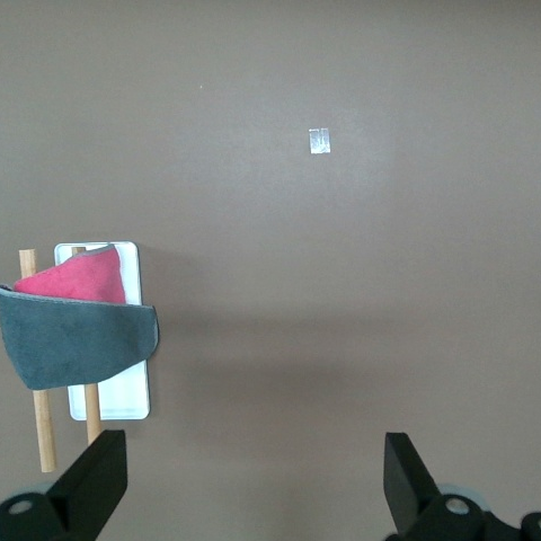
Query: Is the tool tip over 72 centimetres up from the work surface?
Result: No
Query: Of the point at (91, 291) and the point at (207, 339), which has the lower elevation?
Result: The point at (207, 339)
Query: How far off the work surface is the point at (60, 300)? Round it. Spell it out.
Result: Thirteen centimetres
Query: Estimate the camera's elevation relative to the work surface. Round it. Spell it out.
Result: Fifty-six centimetres
